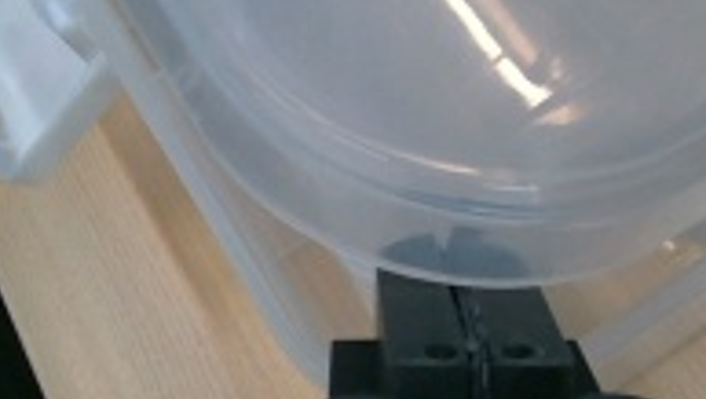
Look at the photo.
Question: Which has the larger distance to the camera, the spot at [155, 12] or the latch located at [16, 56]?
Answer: the latch located at [16, 56]

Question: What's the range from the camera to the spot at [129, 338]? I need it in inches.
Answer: 10.2 in

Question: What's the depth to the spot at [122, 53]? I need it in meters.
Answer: 0.180 m

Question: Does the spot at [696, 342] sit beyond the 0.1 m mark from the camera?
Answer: yes

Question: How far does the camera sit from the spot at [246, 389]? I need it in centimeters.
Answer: 24.3 cm

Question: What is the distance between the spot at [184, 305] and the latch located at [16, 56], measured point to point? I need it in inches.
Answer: 3.6 in

